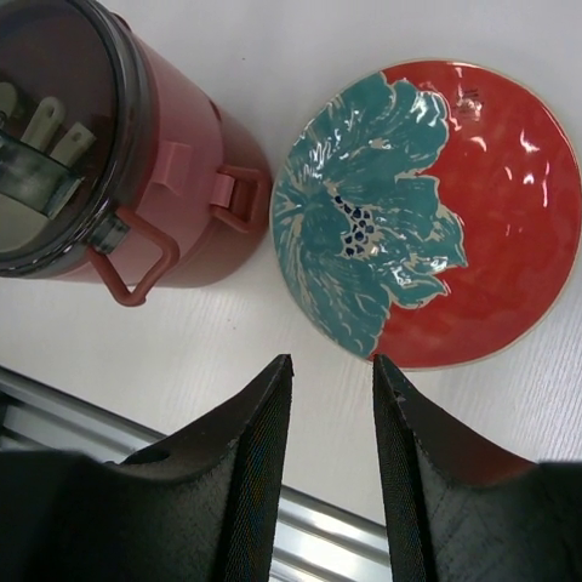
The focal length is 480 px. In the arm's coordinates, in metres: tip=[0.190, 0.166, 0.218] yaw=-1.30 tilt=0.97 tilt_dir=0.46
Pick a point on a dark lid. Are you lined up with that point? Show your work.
Dark lid: pixel (38, 81)
Where the gripper would land if it went straight down: (403, 343)
Error right in the image ≈ -0.165 m
Error up in the image ≈ 0.133 m
Image right, in the arm's axes = (cos(yaw), sin(yaw)) = (cos(-1.30), sin(-1.30)) = (0.267, -0.964)
Image up, in the arm's axes = (-sin(yaw), cos(yaw)) = (0.964, 0.267)
Move = error right × image right + error up × image up = -0.165 × (0.267, -0.964) + 0.133 × (0.964, 0.267) = (0.084, 0.195) m
New position = tip + move = (0.190, 0.166) + (0.084, 0.195) = (0.274, 0.361) m
Distance to move = √(0.084² + 0.195²) = 0.212 m
Lined up (within 0.02 m)? 0.212 ≥ 0.02, so no
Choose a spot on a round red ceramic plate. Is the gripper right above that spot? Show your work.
Round red ceramic plate: pixel (428, 209)
Where the gripper would land if it went straight down: (403, 343)
Error right in the image ≈ 0.017 m
Error up in the image ≈ 0.096 m
Image right, in the arm's axes = (cos(yaw), sin(yaw)) = (cos(-1.30), sin(-1.30)) = (0.267, -0.964)
Image up, in the arm's axes = (-sin(yaw), cos(yaw)) = (0.964, 0.267)
Move = error right × image right + error up × image up = 0.017 × (0.267, -0.964) + 0.096 × (0.964, 0.267) = (0.097, 0.009) m
New position = tip + move = (0.190, 0.166) + (0.097, 0.009) = (0.287, 0.175) m
Distance to move = √(0.097² + 0.009²) = 0.097 m
Lined up (within 0.02 m)? 0.097 ≥ 0.02, so no
